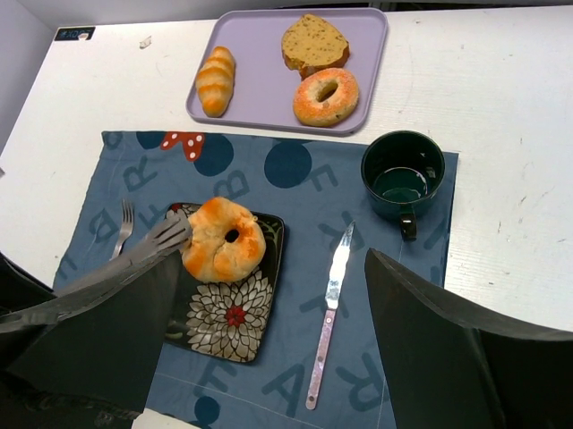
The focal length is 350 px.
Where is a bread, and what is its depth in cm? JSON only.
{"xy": [315, 46], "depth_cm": 53.6}
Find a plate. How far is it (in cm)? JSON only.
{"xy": [219, 319], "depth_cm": 46.7}
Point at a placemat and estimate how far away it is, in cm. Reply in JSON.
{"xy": [305, 182], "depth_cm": 49.8}
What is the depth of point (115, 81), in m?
0.680
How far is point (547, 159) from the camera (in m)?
0.423
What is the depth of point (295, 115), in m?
0.536
